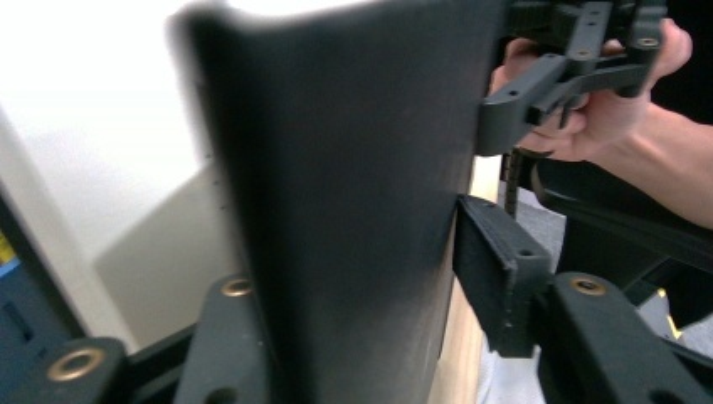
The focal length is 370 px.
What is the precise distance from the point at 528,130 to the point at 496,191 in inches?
11.79

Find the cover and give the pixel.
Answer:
[353,184]

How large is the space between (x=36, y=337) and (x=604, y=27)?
0.26 m

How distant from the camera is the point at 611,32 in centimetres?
16.2

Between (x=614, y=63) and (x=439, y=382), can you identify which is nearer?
(x=614, y=63)

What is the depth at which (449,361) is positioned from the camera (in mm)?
246

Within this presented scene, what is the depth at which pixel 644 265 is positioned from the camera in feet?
1.23

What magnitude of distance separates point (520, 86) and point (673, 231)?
30.4 centimetres

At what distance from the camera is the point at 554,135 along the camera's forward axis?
8.40 inches

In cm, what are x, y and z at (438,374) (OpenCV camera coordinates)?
(5.3, 11.2, 23.7)

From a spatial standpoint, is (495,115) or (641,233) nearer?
(495,115)

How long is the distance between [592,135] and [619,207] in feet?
0.53

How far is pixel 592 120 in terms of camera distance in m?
0.21

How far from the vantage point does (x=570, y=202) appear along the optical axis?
0.34 metres

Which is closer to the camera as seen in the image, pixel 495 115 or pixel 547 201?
pixel 495 115

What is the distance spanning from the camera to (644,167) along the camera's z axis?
10.34 inches

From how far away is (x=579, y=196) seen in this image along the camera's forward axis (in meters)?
0.34

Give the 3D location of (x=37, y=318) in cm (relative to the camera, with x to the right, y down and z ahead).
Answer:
(-12.8, 4.7, 14.5)
